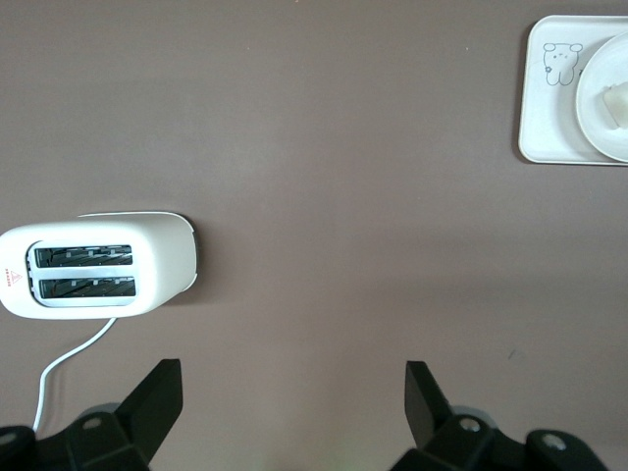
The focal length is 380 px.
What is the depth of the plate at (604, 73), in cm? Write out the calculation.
True size ≈ 16.0 cm
Opposite edges: (601, 46), (601, 152)
Size in pixels = 152 - 46 = 106 px
Distance from the camera = focal length * true size / size in pixels = 380 * 16.0 / 106 = 57.4 cm
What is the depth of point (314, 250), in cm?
63.5
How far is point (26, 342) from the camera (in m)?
0.66
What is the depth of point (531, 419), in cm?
66.5
